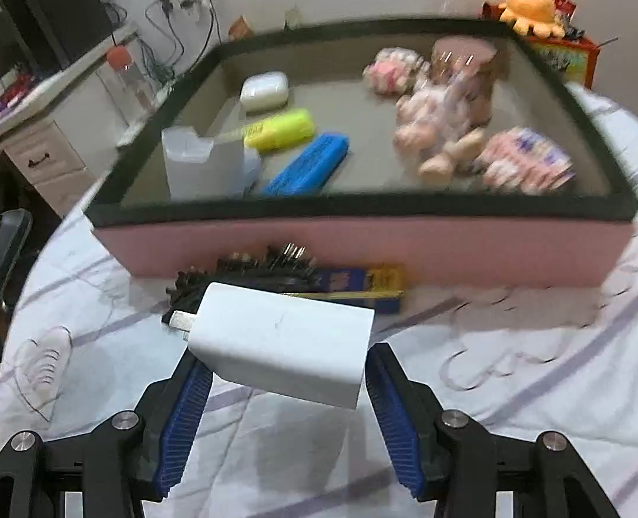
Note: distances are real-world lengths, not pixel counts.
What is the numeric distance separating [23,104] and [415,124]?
1.069m

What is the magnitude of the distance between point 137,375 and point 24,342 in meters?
0.118

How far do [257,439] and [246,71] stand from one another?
0.320m

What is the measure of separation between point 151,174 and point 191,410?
0.187 m

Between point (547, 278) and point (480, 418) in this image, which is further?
point (547, 278)

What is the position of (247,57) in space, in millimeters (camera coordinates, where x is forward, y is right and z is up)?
(308, -65, 196)

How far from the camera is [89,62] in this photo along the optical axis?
0.805 metres

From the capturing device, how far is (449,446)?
7.0 centimetres

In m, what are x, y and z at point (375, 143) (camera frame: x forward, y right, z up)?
(0.240, 0.040, 0.079)

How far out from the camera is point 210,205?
5.96 inches

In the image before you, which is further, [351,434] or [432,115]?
[432,115]

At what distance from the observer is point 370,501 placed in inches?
4.59

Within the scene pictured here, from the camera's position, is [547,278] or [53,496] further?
[547,278]

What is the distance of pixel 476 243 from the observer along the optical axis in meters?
0.141

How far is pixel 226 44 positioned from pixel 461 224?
0.963 feet

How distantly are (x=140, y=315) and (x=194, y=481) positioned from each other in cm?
10.3

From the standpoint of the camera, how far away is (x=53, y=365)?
177mm

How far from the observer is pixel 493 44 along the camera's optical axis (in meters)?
0.257

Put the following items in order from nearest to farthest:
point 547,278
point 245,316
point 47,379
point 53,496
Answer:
point 53,496
point 245,316
point 547,278
point 47,379

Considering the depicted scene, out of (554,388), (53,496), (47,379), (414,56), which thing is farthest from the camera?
(414,56)

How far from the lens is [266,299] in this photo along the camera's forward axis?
0.096 meters

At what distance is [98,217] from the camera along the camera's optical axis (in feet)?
0.561

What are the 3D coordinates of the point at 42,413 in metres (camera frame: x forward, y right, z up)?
(0.157, -0.165, -0.095)
